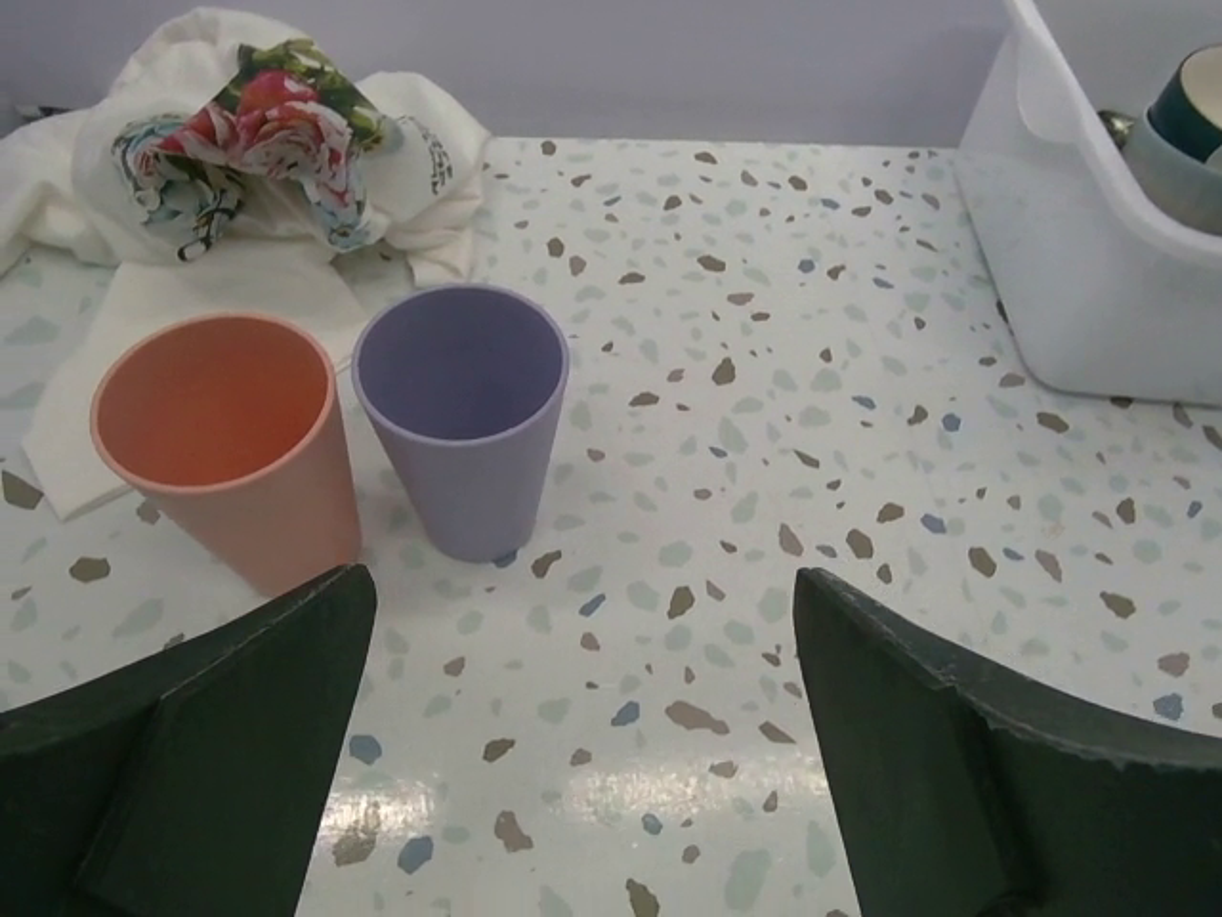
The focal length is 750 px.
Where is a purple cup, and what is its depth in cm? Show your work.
Position in the image: (461, 371)
Opposite edges: (424, 292), (536, 516)
Apparent size = √((536 − 424)² + (516 − 292)²) = 250 px
Real size ≈ 12.0 cm
Distance from the camera = focal length × real size ÷ apparent size = 750 × 12.0 ÷ 250 = 36.0 cm
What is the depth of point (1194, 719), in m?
0.38
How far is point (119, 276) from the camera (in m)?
0.45
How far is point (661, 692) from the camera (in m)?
0.36
